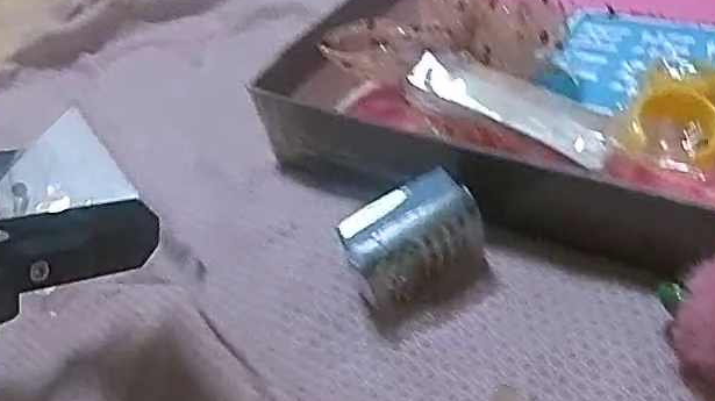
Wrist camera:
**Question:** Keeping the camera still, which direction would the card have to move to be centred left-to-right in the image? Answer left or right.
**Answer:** right

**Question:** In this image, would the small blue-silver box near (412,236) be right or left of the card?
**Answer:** right

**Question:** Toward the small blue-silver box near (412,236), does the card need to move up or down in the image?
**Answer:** down

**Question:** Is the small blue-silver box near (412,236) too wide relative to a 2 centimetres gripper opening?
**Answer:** yes

